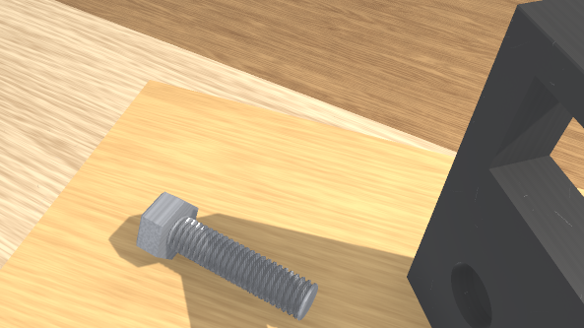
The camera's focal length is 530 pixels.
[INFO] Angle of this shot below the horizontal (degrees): 49
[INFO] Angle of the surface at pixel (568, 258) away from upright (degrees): 90
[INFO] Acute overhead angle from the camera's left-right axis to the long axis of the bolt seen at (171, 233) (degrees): 30
